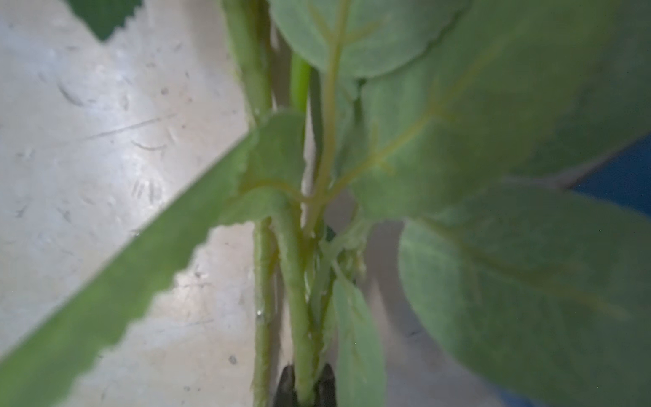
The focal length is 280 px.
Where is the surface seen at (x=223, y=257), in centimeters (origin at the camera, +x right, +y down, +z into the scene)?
(-3.2, 1.6, 8.7)

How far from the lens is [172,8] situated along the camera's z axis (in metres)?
0.071

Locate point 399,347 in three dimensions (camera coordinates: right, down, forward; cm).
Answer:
(2.4, 4.4, 9.6)

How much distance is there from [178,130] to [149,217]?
0.088 feet

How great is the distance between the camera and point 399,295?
0.091m

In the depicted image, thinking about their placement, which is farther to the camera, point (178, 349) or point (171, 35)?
point (178, 349)

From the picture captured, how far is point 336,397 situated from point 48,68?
0.115 metres

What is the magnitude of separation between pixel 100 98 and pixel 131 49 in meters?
0.016

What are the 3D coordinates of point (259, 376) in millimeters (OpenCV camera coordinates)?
(-23, 55, 96)

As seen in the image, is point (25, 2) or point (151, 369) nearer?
point (25, 2)

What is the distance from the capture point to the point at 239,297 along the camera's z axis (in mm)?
90

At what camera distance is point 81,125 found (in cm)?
7.7

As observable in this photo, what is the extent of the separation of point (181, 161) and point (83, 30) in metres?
0.040

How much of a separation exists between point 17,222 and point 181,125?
62 millimetres

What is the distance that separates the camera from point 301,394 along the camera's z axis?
0.079m

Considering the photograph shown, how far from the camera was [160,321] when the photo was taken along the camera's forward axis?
0.092 meters

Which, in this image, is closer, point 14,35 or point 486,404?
point 14,35

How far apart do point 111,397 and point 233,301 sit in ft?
0.201

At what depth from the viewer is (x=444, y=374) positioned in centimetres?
9.9

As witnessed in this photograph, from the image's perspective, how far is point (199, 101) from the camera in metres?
0.076

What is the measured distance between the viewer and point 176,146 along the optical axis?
0.079 m
